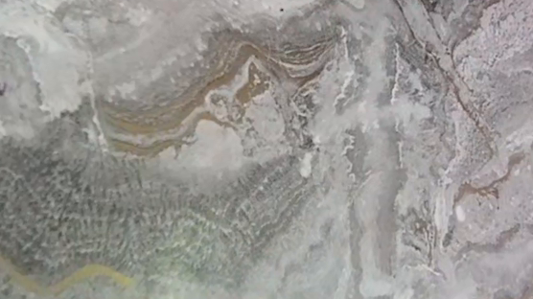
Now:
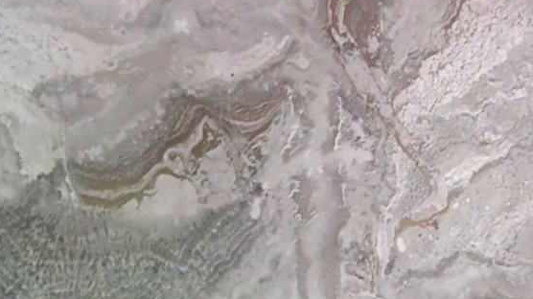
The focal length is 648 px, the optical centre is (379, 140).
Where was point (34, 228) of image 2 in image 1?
[56, 175]
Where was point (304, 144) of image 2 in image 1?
[359, 94]
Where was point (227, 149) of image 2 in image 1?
[276, 95]
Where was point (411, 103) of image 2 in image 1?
[472, 55]
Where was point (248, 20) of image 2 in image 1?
out of view
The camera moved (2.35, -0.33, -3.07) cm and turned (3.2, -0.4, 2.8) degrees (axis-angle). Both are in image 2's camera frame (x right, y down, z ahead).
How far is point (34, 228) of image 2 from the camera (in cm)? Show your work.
Match in image 1: (56, 175)
Lens distortion: small
Corrected for the turn = (56, 175) rotated by (-3.2, 0.4, -2.8) degrees = (63, 227)
Shift in x = 63 − 34 = 29 px
Pixels from centre = 63 − 379 = -316 px
Depth = (focal length × move right − pixels from centre × move ahead) / shift = (648 × 2.35 − (-316) × (-3.07)) / 29 = (1522.8 − 970.12) / 29 = 552.68 / 29 = 19.1 cm
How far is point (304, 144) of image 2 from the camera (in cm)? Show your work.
Match in image 1: (359, 94)
Lens distortion: small
Corrected for the turn = (359, 94) rotated by (-3.2, 0.4, -2.8) degrees = (362, 131)
Shift in x = 362 − 304 = 58 px
Pixels from centre = 362 − 379 = -17 px
Depth = (focal length × move right − pixels from centre × move ahead) / shift = (648 × 2.35 − (-17) × (-3.07)) / 58 = (1522.8 − 52.19) / 58 = 1470.61 / 58 = 25.4 cm
